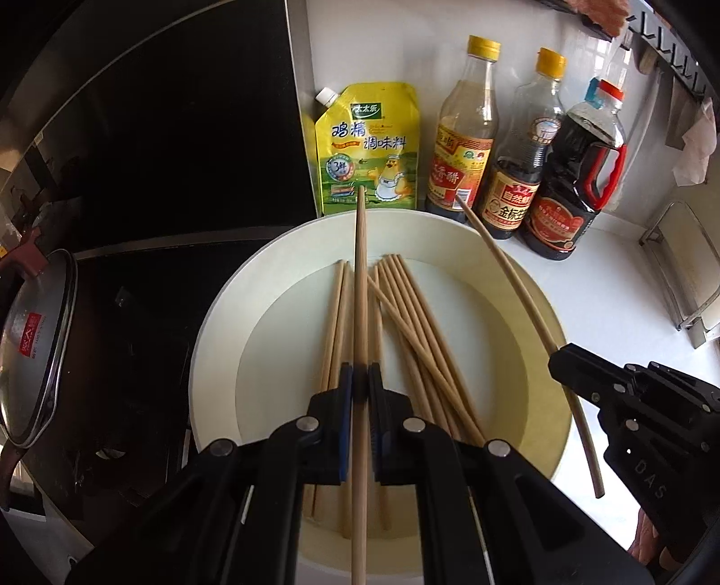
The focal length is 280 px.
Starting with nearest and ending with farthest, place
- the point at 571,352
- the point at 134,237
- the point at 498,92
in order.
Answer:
the point at 571,352, the point at 498,92, the point at 134,237

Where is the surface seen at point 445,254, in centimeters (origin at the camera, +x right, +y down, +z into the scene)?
(8.5, -4.6, 26.1)

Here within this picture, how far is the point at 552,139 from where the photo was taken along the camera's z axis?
0.204 metres

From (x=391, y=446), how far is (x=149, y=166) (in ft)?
1.243

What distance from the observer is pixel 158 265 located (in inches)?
12.80

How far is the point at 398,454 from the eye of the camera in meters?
0.071

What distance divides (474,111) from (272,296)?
0.902 ft

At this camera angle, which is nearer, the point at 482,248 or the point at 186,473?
the point at 186,473

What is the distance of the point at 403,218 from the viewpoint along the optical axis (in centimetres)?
24.5

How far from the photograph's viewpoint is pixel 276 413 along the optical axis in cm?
20.4

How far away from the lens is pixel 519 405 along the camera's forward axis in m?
0.201

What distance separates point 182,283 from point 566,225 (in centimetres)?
49.5

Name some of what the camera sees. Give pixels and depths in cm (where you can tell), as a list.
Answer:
- metal rack (684, 269)
- lidded pot (35, 351)
- yellow seasoning pouch (369, 149): 29.8 cm
- white bowl (216, 324): 19.5 cm

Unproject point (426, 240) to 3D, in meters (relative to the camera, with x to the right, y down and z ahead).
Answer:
(0.065, -0.059, 0.259)

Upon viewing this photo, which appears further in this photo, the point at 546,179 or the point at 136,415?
the point at 546,179

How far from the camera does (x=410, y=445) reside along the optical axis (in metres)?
0.073

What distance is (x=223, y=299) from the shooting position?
20.1cm

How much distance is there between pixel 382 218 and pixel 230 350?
7.06 inches
